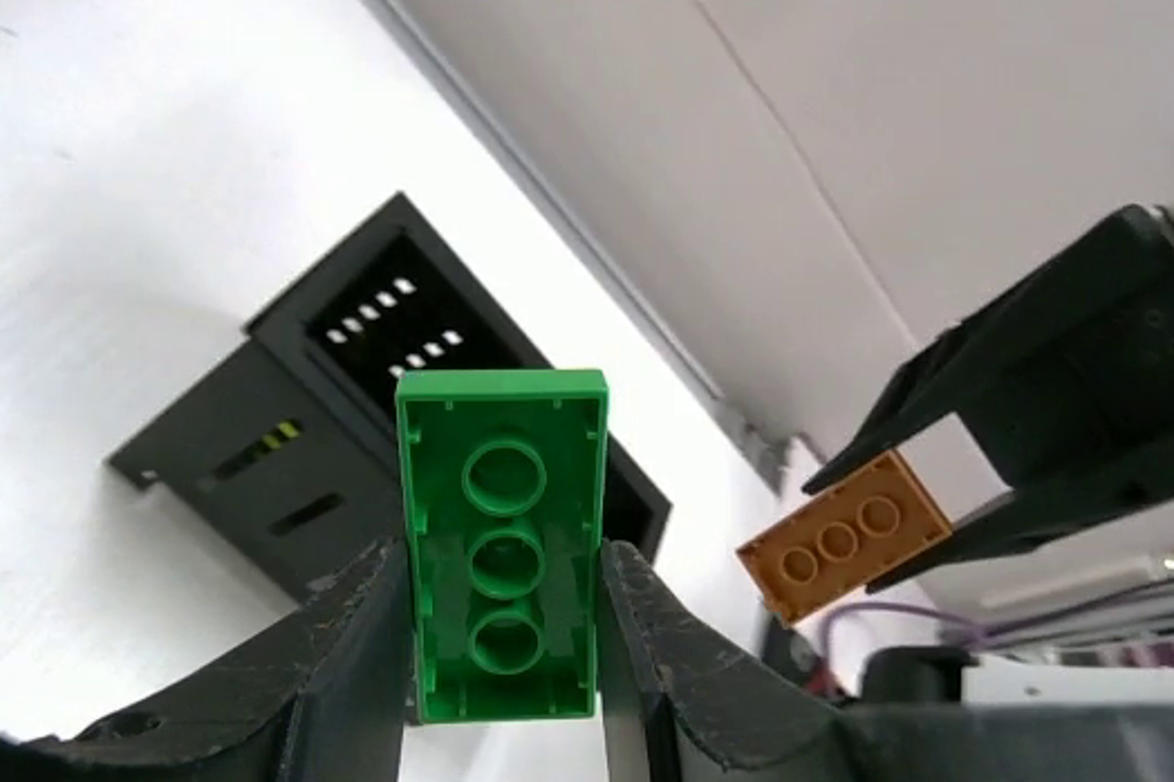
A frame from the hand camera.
Suppose the image is rotated so its right edge becomes the top edge. Would the green brick at (502, 449) be above or below the orange brick at (877, 518)? Answer: Below
Working right-to-left across the frame, which of the green brick at (502, 449) and the orange brick at (877, 518) gets handled last, the orange brick at (877, 518) or the green brick at (502, 449)? Answer: The green brick
If a depth cutoff kept only the closer of the green brick at (502, 449) and the orange brick at (877, 518), would the green brick at (502, 449) be cut out? Answer: No
